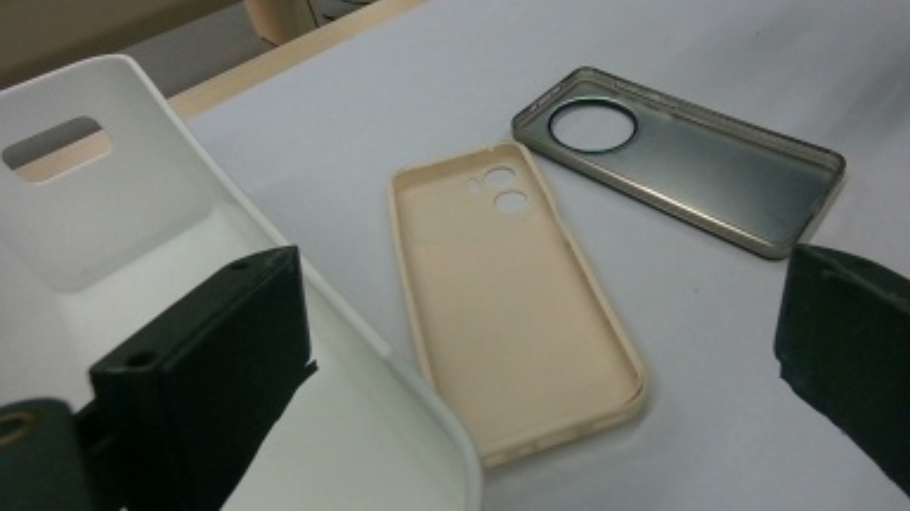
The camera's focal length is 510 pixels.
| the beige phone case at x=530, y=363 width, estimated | 3in |
